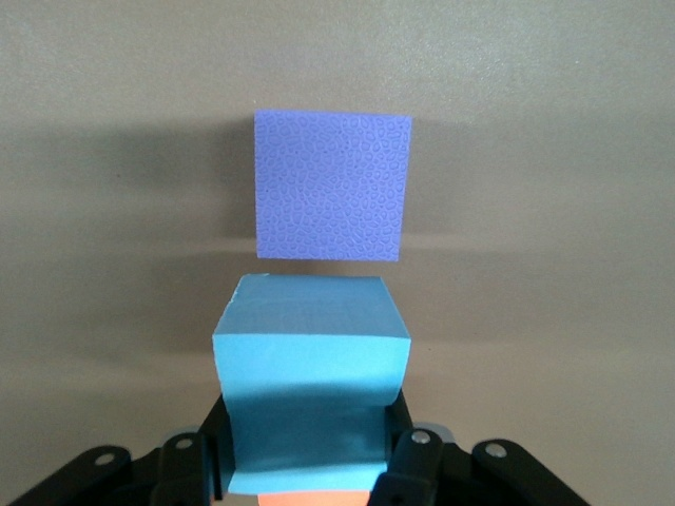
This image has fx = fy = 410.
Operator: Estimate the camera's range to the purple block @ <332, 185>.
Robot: 15.7 cm, roughly.
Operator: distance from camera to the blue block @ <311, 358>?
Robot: Roughly 12.7 cm from the viewpoint.
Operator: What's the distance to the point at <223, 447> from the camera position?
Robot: The depth is 12.4 cm.
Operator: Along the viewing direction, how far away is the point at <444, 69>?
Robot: That's 20.1 cm.
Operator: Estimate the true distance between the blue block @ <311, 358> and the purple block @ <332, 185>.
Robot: ~6.6 cm
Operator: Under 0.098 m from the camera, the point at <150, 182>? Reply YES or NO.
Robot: NO
